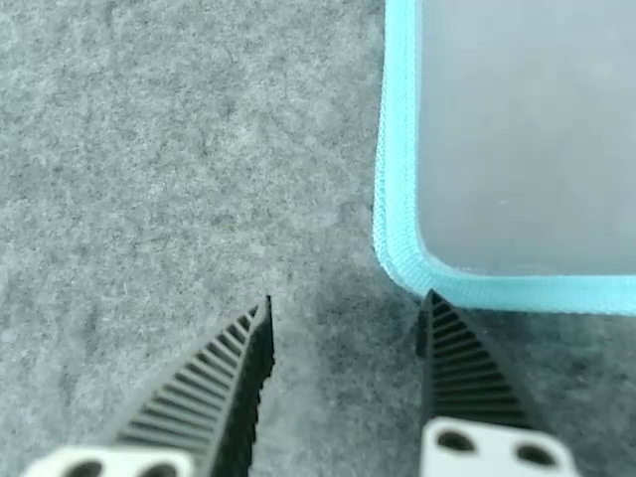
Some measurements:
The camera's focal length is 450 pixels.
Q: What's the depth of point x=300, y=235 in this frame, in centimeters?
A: around 15.9 cm
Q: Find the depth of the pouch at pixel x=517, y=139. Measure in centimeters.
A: around 15.9 cm
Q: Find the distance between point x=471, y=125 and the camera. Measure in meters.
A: around 0.162 m
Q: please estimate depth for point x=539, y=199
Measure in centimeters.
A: around 15.2 cm
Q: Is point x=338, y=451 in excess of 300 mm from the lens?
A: nope
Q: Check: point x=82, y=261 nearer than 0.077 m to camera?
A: nope
